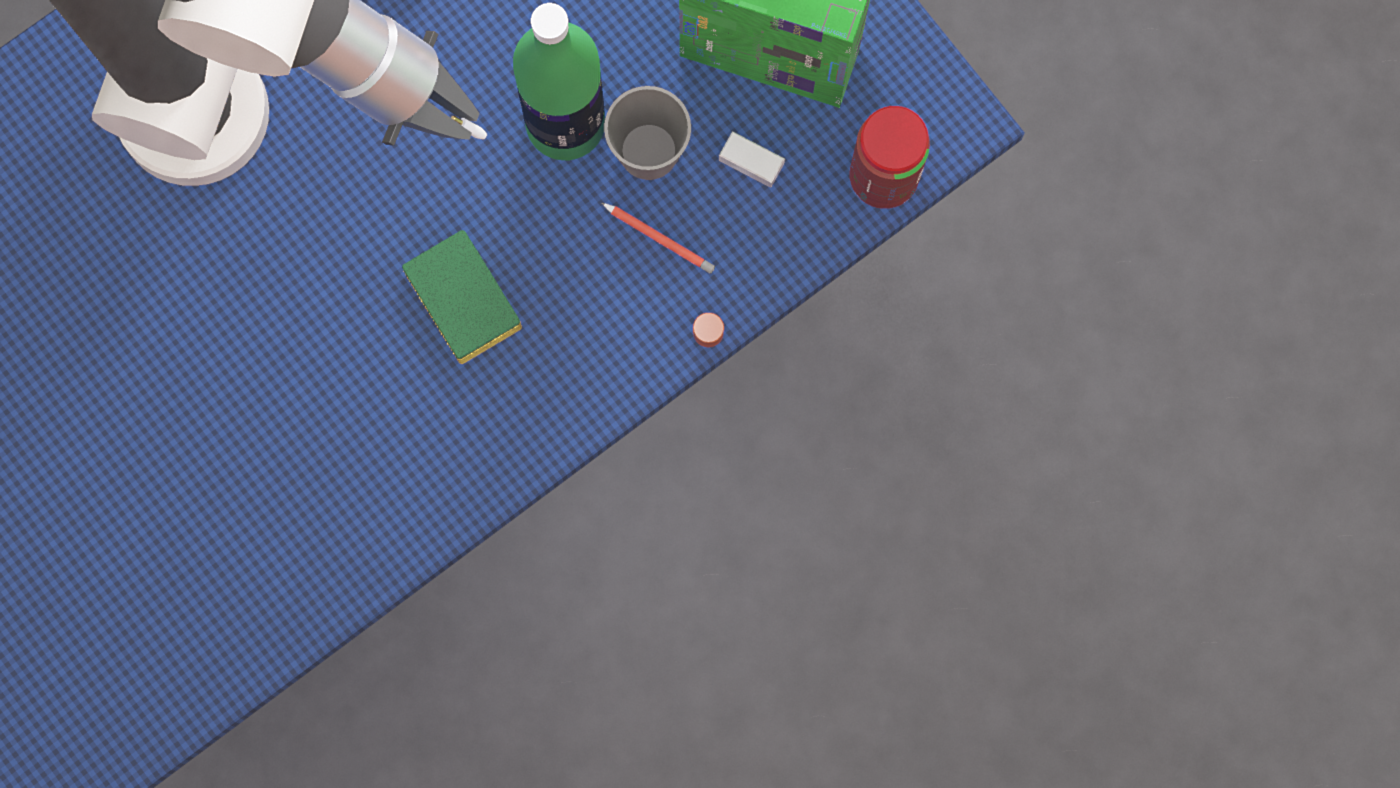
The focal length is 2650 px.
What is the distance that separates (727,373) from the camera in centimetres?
331.5

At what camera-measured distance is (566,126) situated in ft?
7.832

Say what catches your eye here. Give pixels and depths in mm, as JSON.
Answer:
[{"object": "pen", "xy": [660, 238], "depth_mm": 2478}, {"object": "jar", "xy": [889, 157], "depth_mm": 2364}]

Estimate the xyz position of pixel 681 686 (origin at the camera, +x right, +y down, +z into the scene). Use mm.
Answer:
(-23, 358, 3245)

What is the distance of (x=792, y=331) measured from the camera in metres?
3.325

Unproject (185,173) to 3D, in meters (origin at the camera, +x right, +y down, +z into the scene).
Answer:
(-0.478, -0.205, 2.459)

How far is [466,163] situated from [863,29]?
0.393 metres

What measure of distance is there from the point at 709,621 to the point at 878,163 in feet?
3.381

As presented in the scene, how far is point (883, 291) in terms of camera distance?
10.942 feet

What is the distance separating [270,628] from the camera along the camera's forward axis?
7.936 ft

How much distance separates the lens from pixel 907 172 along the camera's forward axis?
2.379m

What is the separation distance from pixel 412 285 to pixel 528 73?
10.42 inches

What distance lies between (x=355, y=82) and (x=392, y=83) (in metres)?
0.030

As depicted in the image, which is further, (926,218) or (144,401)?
(926,218)

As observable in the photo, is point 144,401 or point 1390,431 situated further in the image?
point 1390,431

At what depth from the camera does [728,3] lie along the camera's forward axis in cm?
232.0

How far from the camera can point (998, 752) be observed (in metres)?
3.233

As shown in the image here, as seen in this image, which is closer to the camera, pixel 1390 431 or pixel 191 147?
pixel 191 147
